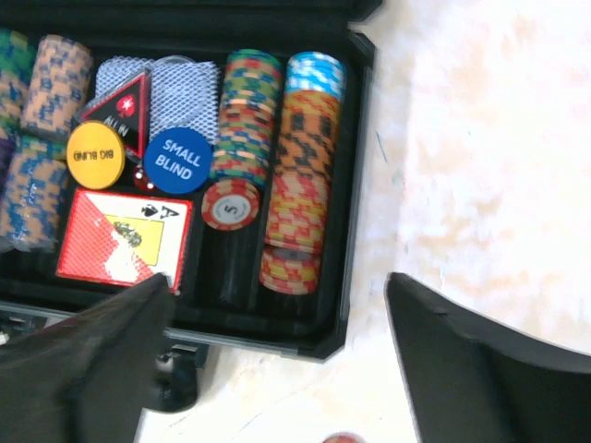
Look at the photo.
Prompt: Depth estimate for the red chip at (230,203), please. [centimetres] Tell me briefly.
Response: Maybe 27.5 centimetres.

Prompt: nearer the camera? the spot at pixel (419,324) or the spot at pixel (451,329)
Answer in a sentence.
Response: The spot at pixel (451,329) is nearer.

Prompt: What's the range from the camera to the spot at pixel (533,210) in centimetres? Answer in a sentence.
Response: The depth is 28.8 centimetres.

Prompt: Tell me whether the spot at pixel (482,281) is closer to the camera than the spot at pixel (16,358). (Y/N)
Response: N

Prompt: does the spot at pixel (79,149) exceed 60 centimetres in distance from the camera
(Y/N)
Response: N

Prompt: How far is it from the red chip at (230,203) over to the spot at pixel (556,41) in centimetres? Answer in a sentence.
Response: It comes to 27.9 centimetres.

